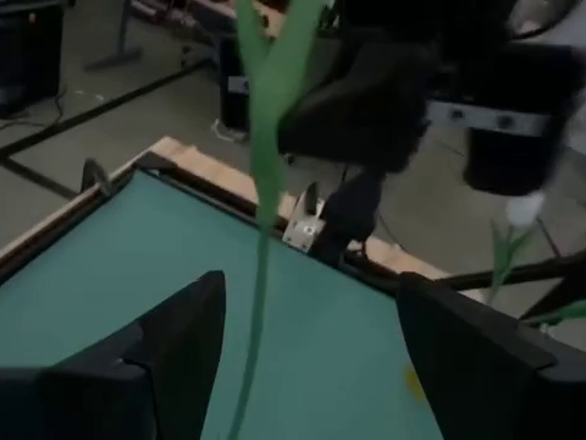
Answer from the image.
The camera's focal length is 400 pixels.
Give me the depth of pixel (574, 240). Measure in m. Answer: 3.83
Can you tell if pixel (496, 395) is more than 0.03 m away from the camera? Reply YES or NO. Answer: YES
How far off is pixel (6, 89) from whoever took this picture? Measure in m. Answer: 1.99
Is pixel (9, 97) farther from the camera than pixel (416, 204), or is it the other way around? Answer: pixel (416, 204)
Which is at a greater distance from the camera, pixel (7, 115) or pixel (54, 201)? Answer: pixel (7, 115)
I'm wondering how far pixel (9, 97) is from pixel (7, 115). Measure in m. Answer: 0.10
Estimate the true distance between pixel (496, 395) and pixel (574, 240). Measure in m. Answer: 4.60
